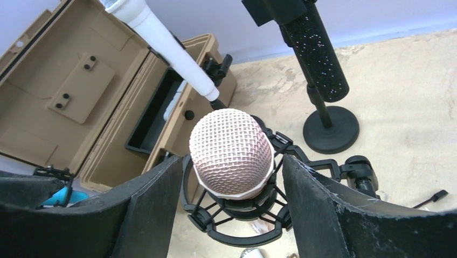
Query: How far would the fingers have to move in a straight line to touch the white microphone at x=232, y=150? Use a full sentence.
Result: The white microphone at x=232, y=150 is located 35 millimeters from the end effector's fingertips.
